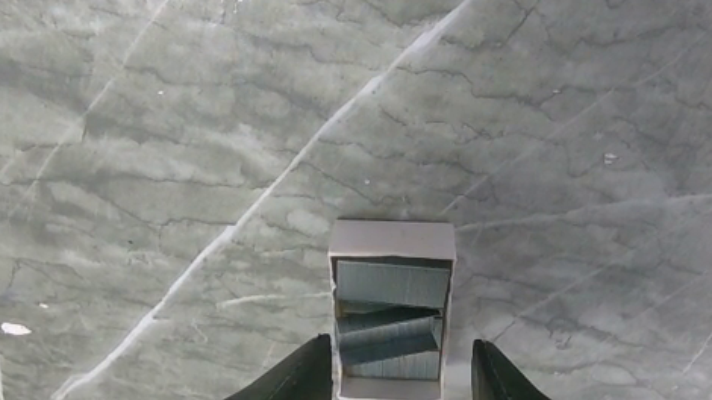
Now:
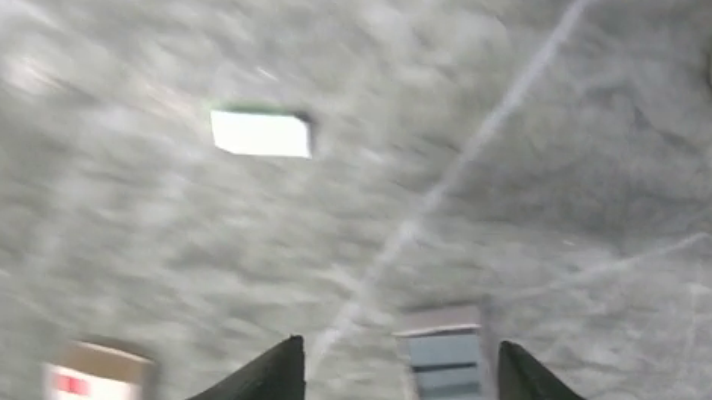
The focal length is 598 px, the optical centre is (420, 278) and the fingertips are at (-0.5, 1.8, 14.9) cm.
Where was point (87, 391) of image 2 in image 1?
out of view
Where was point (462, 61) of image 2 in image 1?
out of view
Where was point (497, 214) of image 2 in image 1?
[516, 90]
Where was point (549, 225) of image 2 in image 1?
[592, 122]
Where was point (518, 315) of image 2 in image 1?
[510, 249]
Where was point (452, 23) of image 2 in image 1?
out of view
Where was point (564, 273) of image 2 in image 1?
[591, 201]
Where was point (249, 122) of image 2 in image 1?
out of view
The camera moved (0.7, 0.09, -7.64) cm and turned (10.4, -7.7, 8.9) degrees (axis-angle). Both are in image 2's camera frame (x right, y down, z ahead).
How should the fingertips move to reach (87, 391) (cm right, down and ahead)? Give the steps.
In image 1: out of view, so can't triangulate
Estimated depth ≈ 22.9 cm
Right of the camera ≈ -12.9 cm
Down from the camera ≈ 4.4 cm
From the fingertips = (right, down, depth) - fingertips = (-12.9, 4.4, 22.9) - (-0.5, 1.8, 14.9) = (-12.4, 2.6, 8.0) cm
Would closing now pinch that exact spot? no
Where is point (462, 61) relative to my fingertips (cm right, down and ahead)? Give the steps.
In image 1: out of view, so can't triangulate
Estimated depth ≈ 18.1 cm
Right of the camera = (x - centre x) * depth / focal length = (462 - 420) * 18.1 / 598 = 1.3 cm
Down from the camera = (y - centre y) * depth / focal length = (61 - 278) * 18.1 / 598 = -6.6 cm
From the fingertips = (right, down, depth) - fingertips = (1.3, -6.6, 18.1) - (-0.5, 1.8, 14.9) = (1.8, -8.4, 3.2) cm
Would closing now pinch that exact spot? no
